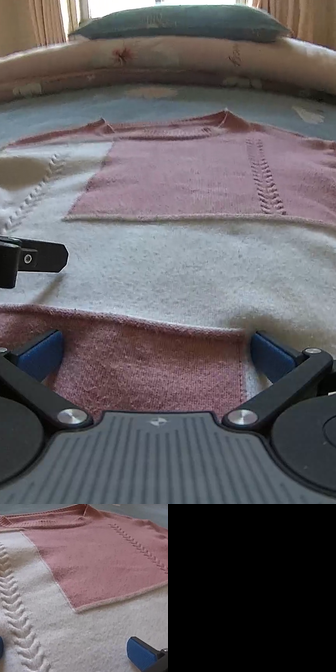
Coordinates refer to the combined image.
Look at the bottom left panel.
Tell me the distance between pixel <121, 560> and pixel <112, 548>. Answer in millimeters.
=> 35 mm
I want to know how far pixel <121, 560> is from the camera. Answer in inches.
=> 11 in
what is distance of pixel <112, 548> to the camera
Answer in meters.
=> 0.30 m
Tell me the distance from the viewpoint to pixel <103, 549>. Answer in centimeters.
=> 29 cm
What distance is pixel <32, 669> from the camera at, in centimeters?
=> 13 cm
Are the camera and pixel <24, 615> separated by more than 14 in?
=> nope
